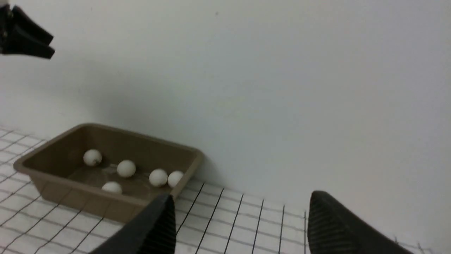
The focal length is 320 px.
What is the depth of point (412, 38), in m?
0.40
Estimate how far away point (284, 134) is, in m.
0.49
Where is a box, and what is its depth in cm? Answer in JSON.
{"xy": [69, 182], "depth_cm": 46.1}
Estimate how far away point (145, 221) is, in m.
0.09
